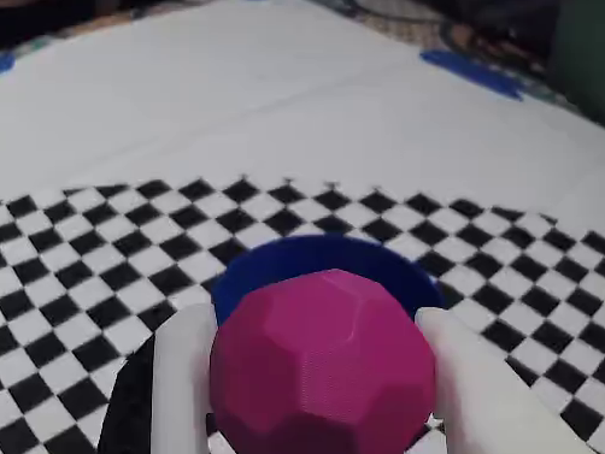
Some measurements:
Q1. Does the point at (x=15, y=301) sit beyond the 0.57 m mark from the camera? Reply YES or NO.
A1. NO.

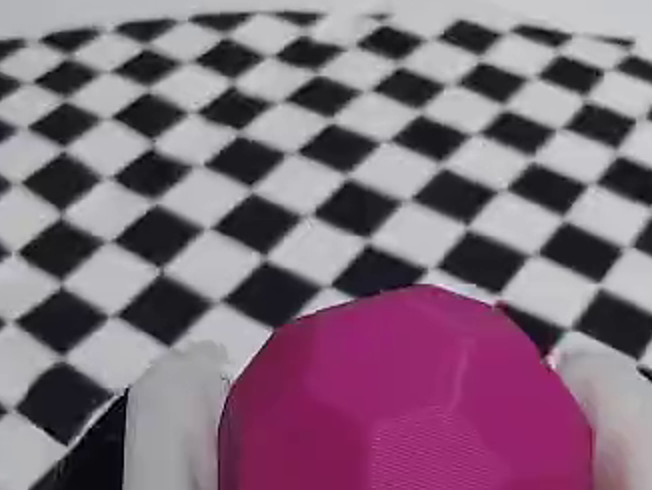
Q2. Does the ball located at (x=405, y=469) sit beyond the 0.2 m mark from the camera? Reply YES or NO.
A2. NO.

